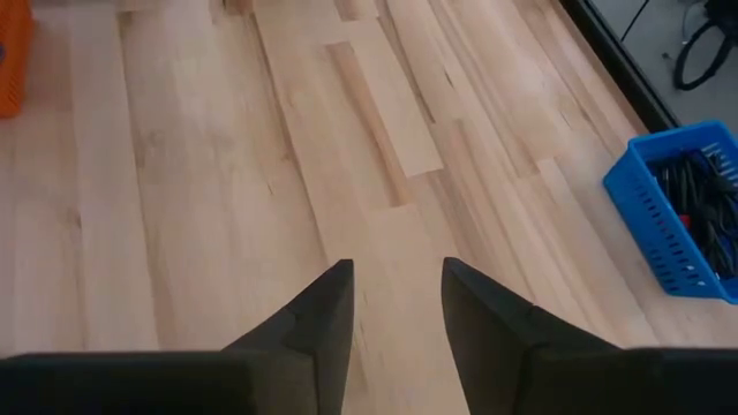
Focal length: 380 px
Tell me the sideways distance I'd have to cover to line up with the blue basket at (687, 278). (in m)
The left/right displacement of the blue basket at (687, 278) relative to the tool tip is 0.261 m to the right.
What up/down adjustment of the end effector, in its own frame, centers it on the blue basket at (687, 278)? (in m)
In the tool frame, the vertical correction needed to align with the blue basket at (687, 278) is 0.109 m down.
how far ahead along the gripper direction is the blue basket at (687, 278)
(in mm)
The fingertips would draw level with the blue basket at (687, 278) after a forward move of 177 mm.
